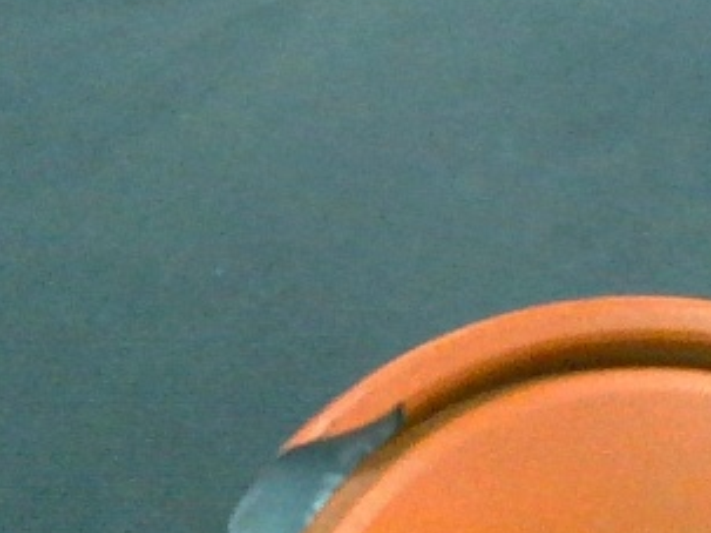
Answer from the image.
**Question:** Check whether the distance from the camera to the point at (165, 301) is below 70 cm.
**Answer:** yes

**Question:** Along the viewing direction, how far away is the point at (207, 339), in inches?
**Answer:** roughly 14.9 in

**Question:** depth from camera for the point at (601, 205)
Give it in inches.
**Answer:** roughly 17.1 in

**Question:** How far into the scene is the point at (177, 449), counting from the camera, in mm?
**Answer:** roughly 332 mm

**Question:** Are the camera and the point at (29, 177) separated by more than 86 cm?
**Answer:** no

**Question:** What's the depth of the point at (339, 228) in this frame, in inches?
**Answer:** roughly 17.2 in

